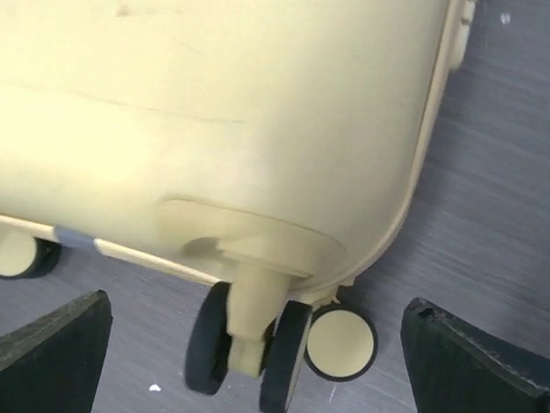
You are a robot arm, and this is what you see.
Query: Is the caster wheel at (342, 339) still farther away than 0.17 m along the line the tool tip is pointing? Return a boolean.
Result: false
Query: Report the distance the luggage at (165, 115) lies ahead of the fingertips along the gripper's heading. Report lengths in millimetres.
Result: 90 mm
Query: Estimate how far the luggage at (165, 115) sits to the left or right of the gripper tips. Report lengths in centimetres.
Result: left 3.6 cm
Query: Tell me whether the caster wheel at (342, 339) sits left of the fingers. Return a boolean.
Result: false
